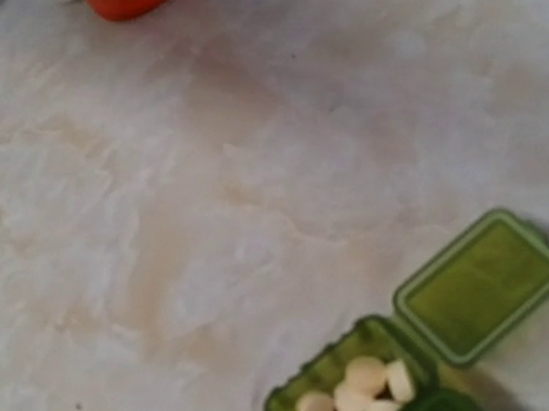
> To slide the lid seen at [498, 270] toward the centre of the photo, which side of it should you push on, left or right?
1. left
2. right
2
> To slide the lid to the horizontal centre of the photo, which way should it move, right or left?
1. right
2. left
2
